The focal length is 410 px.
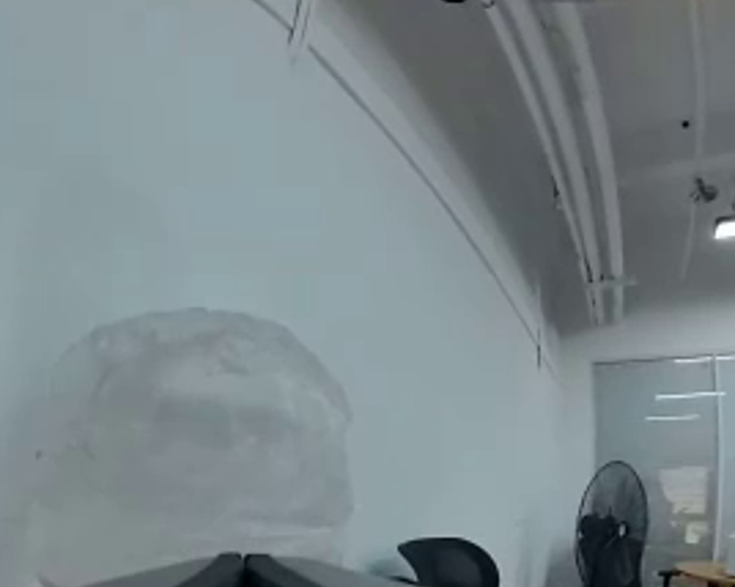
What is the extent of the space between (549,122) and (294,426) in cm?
188.5

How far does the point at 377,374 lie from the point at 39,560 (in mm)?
710

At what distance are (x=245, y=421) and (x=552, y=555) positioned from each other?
12.638 feet

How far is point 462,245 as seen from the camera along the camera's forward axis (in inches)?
59.06

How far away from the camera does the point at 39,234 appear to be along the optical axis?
0.326 metres

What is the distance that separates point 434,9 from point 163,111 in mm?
1613

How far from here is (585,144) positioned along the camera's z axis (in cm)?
188.2

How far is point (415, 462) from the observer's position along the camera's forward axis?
946mm

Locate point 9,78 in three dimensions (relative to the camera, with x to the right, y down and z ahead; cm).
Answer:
(-35.7, -25.3, 31.6)

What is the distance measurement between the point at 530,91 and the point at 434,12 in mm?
519

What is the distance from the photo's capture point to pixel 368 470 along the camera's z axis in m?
0.767

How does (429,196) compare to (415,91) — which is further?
(415,91)

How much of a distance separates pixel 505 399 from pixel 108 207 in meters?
1.731

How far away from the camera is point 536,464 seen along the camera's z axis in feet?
7.612

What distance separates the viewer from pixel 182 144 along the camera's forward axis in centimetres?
51.2

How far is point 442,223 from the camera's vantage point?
136.2 centimetres

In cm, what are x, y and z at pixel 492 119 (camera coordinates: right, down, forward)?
(66.4, -89.2, 217.1)

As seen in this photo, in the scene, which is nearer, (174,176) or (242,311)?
(174,176)

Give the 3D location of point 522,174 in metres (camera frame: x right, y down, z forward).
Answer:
(0.947, -0.720, 2.578)

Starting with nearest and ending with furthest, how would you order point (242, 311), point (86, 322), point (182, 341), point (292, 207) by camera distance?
point (182, 341) < point (86, 322) < point (242, 311) < point (292, 207)

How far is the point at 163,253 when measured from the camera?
0.453 metres

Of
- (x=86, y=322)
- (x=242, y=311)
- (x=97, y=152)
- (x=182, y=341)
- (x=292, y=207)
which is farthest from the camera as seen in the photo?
(x=292, y=207)

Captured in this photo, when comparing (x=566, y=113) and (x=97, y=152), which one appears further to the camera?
(x=566, y=113)
